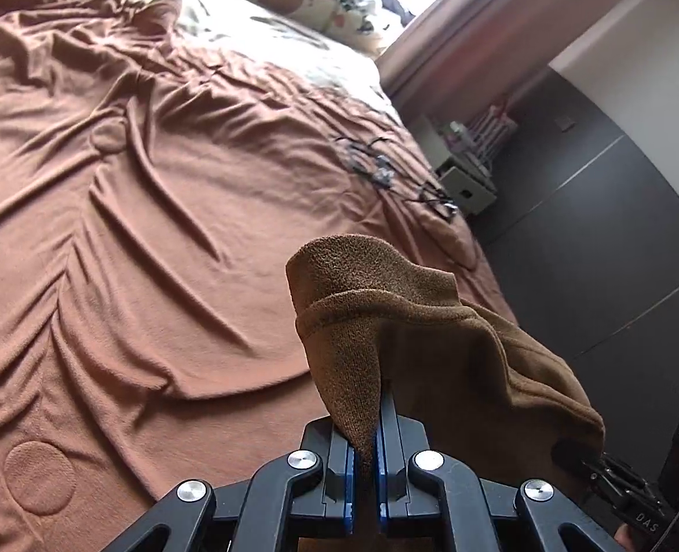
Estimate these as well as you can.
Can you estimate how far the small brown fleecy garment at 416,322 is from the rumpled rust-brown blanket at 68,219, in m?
0.348 metres

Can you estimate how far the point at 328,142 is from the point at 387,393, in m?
0.575 metres

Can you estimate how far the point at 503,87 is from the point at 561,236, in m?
0.818 metres

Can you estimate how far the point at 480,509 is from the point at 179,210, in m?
0.394 metres

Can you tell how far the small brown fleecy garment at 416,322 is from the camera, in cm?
12.0 centimetres

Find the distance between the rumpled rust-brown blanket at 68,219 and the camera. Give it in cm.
28.1 centimetres

